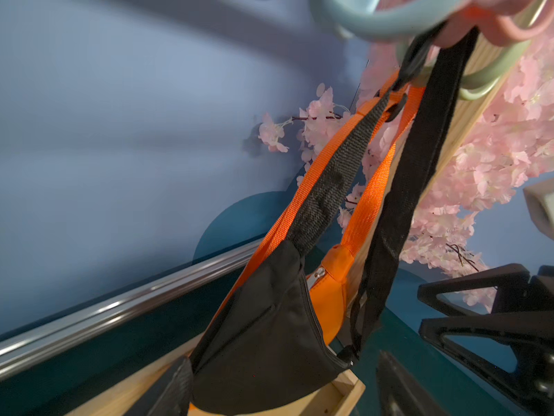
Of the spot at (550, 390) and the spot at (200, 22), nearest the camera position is the spot at (550, 390).
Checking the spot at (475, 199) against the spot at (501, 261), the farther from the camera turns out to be the spot at (501, 261).
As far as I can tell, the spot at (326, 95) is 36 cm from the camera.
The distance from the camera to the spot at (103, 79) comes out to 25 cm.
